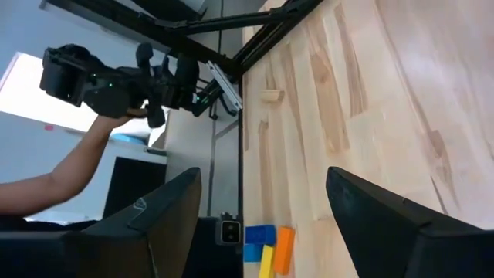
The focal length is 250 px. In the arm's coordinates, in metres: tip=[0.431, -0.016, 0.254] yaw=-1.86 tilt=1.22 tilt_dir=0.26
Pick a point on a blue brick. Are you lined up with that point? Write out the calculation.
Blue brick: at (259, 234)
Spot straight below the gripper: (481, 243)
Offset right in the picture ≈ -0.297 m
Offset up in the picture ≈ 0.055 m
Picture right, in the arm's axes = (cos(yaw), sin(yaw)) = (cos(-1.86), sin(-1.86)) = (-0.285, -0.958)
Picture up, in the arm's axes = (-sin(yaw), cos(yaw)) = (0.958, -0.285)
Move = offset right × picture right + offset up × picture up = -0.297 × (-0.285, -0.958) + 0.055 × (0.958, -0.285) = (0.137, 0.269) m
New position = tip + move = (0.431, -0.016) + (0.137, 0.269) = (0.568, 0.253) m
Distance to move = √(0.137² + 0.269²) = 0.302 m
Lined up (within 0.02 m)? 0.302 ≥ 0.02, so no
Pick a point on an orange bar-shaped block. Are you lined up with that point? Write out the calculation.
Orange bar-shaped block: at (283, 250)
Spot straight below the gripper: (481, 243)
Offset right in the picture ≈ -0.251 m
Offset up in the picture ≈ 0.023 m (measured in the arm's xy plane; from this camera angle, the point appears below the landing spot)
Picture right, in the arm's axes = (cos(yaw), sin(yaw)) = (cos(-1.86), sin(-1.86)) = (-0.285, -0.958)
Picture up, in the arm's axes = (-sin(yaw), cos(yaw)) = (0.958, -0.285)
Move = offset right × picture right + offset up × picture up = -0.251 × (-0.285, -0.958) + 0.023 × (0.958, -0.285) = (0.094, 0.234) m
New position = tip + move = (0.431, -0.016) + (0.094, 0.234) = (0.525, 0.218) m
Distance to move = √(0.094² + 0.234²) = 0.252 m
Lined up (within 0.02 m)? 0.252 ≥ 0.02, so no
